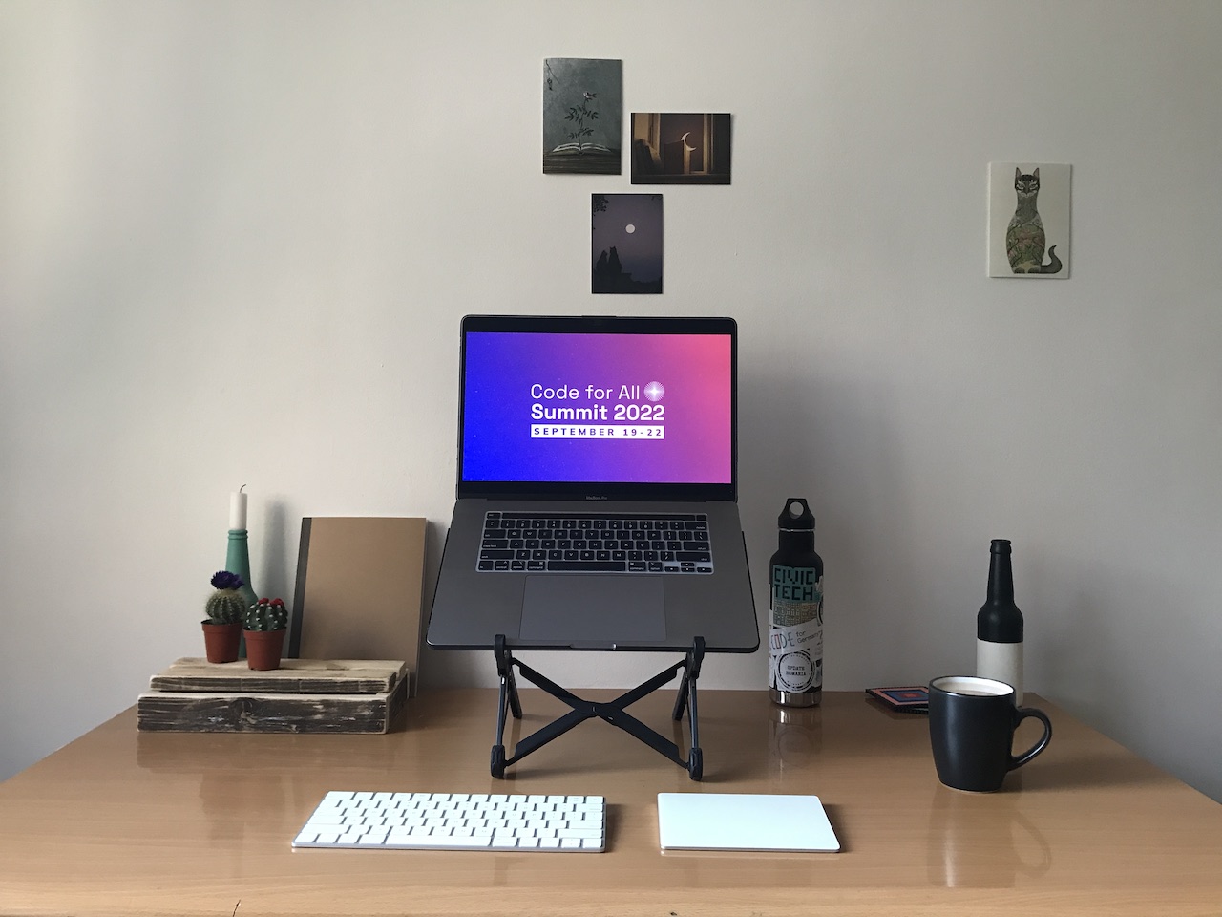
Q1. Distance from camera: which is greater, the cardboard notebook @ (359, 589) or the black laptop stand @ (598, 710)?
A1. The cardboard notebook.

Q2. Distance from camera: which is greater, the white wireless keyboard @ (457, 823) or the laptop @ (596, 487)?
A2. The laptop.

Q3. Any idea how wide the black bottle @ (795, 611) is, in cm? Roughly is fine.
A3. 7 cm.

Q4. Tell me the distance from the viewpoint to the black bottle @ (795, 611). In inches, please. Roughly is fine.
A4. 61 in.

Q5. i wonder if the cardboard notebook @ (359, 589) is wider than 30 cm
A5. No.

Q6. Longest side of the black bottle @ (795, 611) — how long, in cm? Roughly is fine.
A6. 25 cm.

